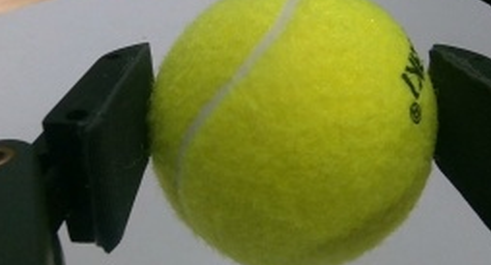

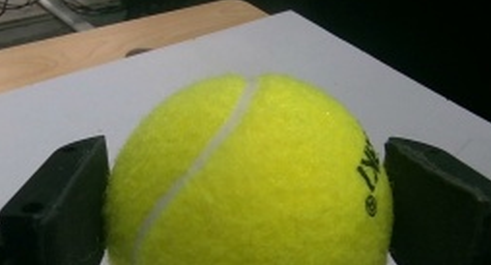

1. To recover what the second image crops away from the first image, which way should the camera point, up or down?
down
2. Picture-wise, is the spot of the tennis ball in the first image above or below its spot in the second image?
above
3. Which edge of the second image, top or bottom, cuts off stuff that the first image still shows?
bottom
